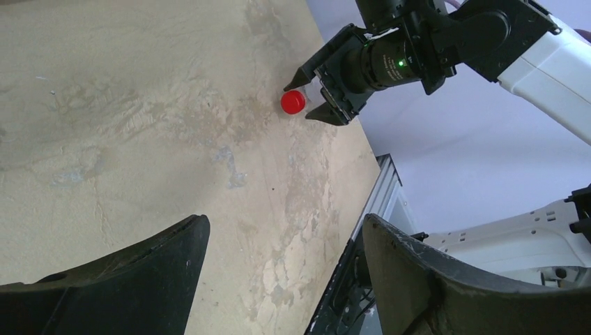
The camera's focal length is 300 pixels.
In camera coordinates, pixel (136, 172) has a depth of 288 millimetres.
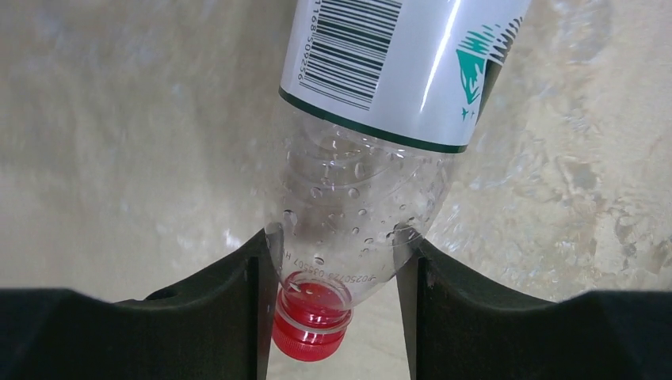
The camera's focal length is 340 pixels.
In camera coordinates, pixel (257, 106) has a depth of 143 millimetres.
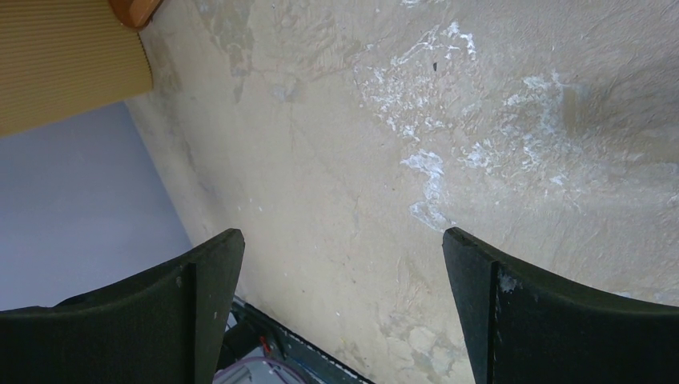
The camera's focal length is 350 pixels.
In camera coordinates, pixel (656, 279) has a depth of 155 millimetres.
